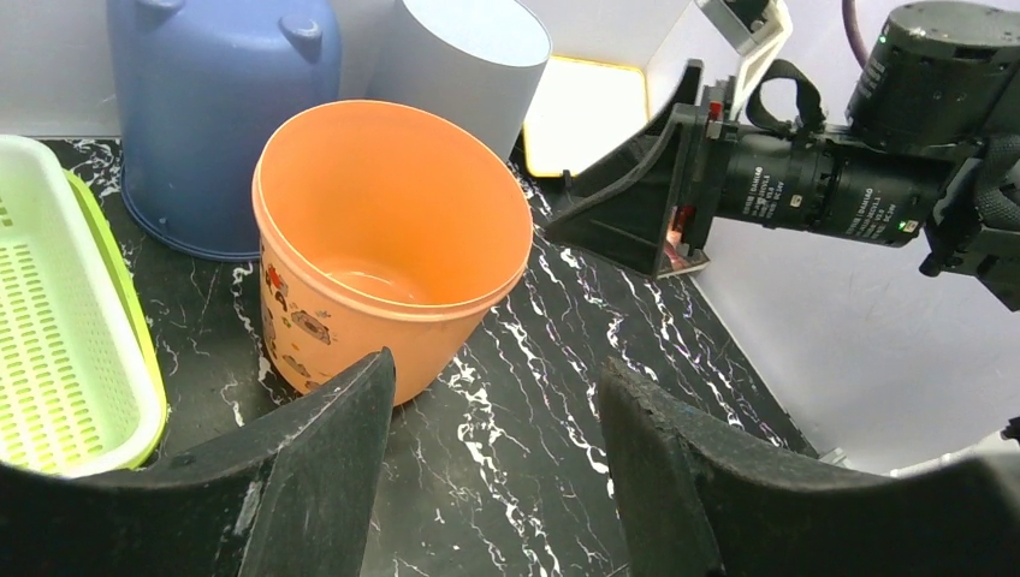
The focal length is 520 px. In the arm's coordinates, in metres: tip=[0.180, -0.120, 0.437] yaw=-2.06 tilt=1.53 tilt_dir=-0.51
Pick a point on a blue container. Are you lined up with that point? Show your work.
Blue container: at (224, 63)
Going straight down, the gripper lands: below the picture
Error right in the picture ≈ -0.177 m
Error up in the picture ≈ 0.347 m
Picture right, in the arm's axes = (cos(yaw), sin(yaw)) = (cos(-2.06), sin(-2.06)) = (-0.470, -0.883)
Picture up, in the arm's axes = (-sin(yaw), cos(yaw)) = (0.883, -0.470)
Move = error right · picture right + error up · picture up = -0.177 · (-0.470, -0.883) + 0.347 · (0.883, -0.470) = (0.390, -0.007) m
New position = tip + move = (0.180, -0.120) + (0.390, -0.007) = (0.570, -0.127) m
Length of the move = √(0.390² + (-0.007)²) = 0.390 m
Lined up (within 0.02 m)? 0.390 ≥ 0.02, so no
